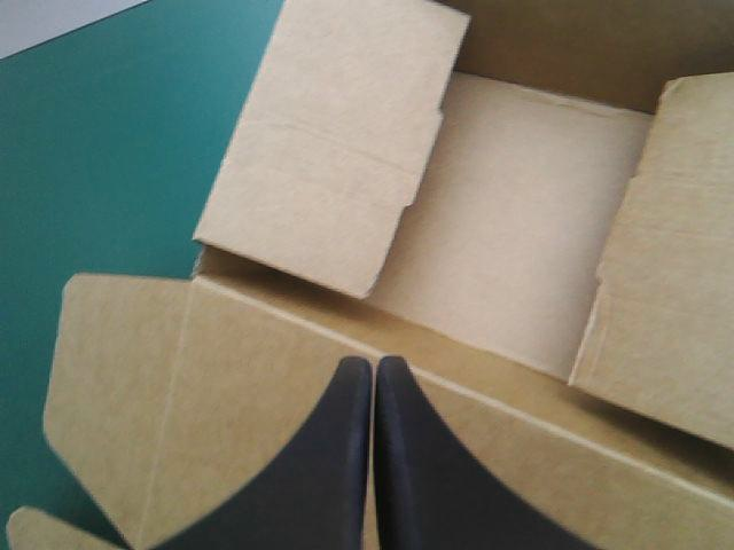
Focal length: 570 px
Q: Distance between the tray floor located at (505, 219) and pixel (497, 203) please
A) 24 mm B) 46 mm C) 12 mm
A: C) 12 mm
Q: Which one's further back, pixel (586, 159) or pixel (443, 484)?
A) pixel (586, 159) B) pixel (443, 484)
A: A) pixel (586, 159)
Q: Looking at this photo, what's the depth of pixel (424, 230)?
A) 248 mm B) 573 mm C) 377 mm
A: C) 377 mm
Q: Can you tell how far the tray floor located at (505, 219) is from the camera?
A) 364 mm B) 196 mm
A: A) 364 mm
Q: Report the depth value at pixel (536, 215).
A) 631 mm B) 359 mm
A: B) 359 mm
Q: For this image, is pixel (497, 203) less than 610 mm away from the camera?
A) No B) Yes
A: B) Yes
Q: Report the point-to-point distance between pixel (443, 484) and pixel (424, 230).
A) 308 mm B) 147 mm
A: A) 308 mm
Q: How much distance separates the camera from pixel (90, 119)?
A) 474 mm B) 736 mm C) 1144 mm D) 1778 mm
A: A) 474 mm
